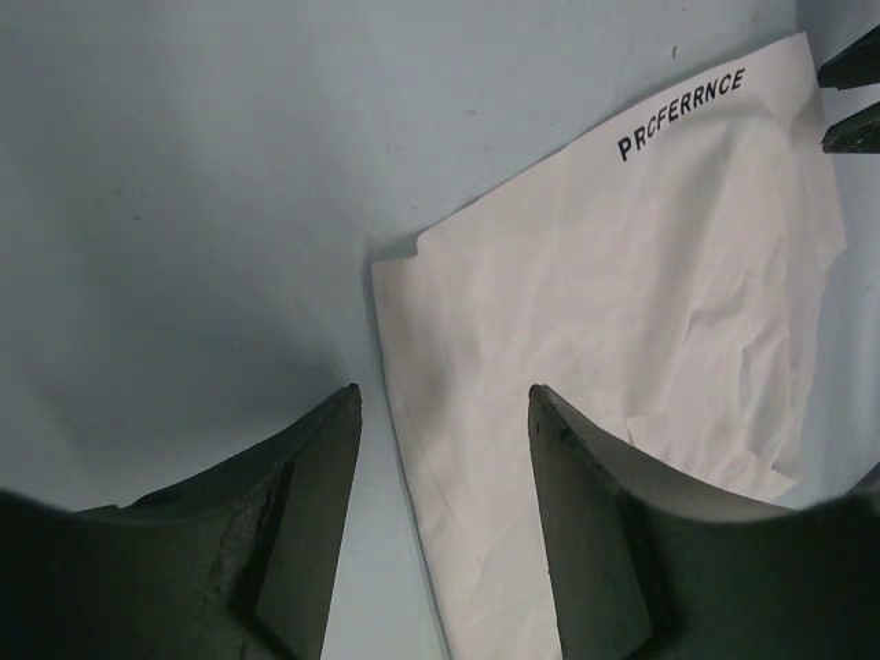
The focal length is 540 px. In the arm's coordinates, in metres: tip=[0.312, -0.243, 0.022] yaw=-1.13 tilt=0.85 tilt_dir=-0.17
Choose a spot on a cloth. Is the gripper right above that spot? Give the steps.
Cloth: pixel (640, 275)
Going straight down, the gripper lands at: (407, 374)
Offset right in the picture ~ 0.106 m
Offset up in the picture ~ 0.022 m
Picture right, in the arm's axes = (cos(yaw), sin(yaw)) = (cos(-1.13), sin(-1.13)) = (0.427, -0.904)
Picture up, in the arm's axes = (-sin(yaw), cos(yaw)) = (0.904, 0.427)
Move = offset right * picture right + offset up * picture up = 0.106 * (0.427, -0.904) + 0.022 * (0.904, 0.427) = (0.065, -0.086) m
Goal = tip + move = (0.312, -0.243) + (0.065, -0.086) = (0.377, -0.329) m
Distance to move = sqrt(0.065**2 + (-0.086)**2) = 0.108 m
Lined up (within 0.02 m)? 0.108 >= 0.02, so no
